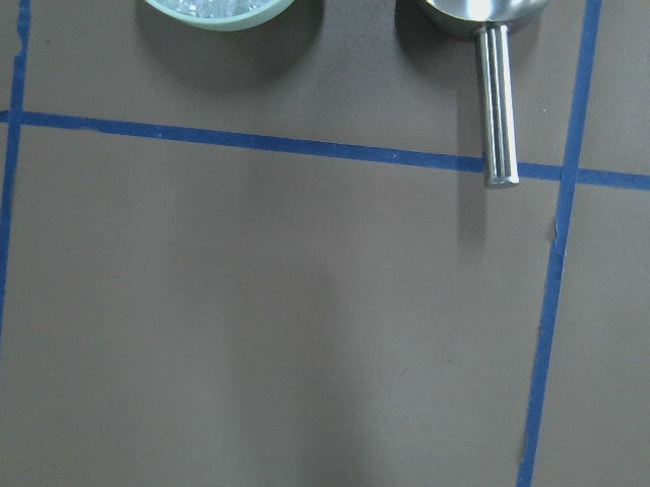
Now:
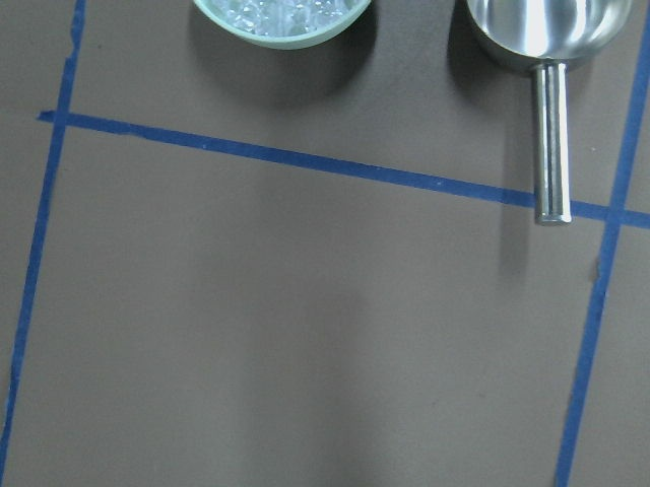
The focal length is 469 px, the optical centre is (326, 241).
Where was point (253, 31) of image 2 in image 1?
[197, 15]
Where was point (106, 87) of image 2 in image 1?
[57, 83]
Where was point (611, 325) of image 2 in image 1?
[572, 282]
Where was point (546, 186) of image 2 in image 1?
[493, 149]
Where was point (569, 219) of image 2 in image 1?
[516, 180]
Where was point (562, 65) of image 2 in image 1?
[504, 27]
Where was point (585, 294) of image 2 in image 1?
[545, 255]
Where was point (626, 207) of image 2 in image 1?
[579, 165]
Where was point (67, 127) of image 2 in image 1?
[22, 126]
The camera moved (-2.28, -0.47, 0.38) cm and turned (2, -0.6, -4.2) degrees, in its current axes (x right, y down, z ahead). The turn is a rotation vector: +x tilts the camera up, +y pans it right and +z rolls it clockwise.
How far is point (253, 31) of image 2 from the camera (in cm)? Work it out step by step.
In image 1: (197, 15)
Lens distortion: small
With the camera's turn undone = (197, 15) rotated by (-2, 0.6, 4.2) degrees = (220, 27)
Shift in x = 220 − 253 = -33 px
Pixels from centre = 220 − 326 = -106 px
Depth = (focal length × move right − pixels from centre × move ahead) ÷ shift = (469 × (-2.28) − (-106) × 0.38) ÷ (-33) = (-1069.32 − (-40.28)) ÷ (-33) = -1029.04 ÷ (-33) = 31.2 cm
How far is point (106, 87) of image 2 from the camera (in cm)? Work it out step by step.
In image 1: (57, 83)
Lens distortion: small
With the camera's turn undone = (57, 83) rotated by (-2, 0.6, 4.2) degrees = (78, 83)
Shift in x = 78 − 106 = -28 px
Pixels from centre = 78 − 326 = -248 px
Depth = (focal length × move right − pixels from centre × move ahead) ÷ shift = (469 × (-2.28) − (-248) × 0.38) ÷ (-28) = (-1069.32 − (-94.24)) ÷ (-28) = -975.08 ÷ (-28) = 34.8 cm
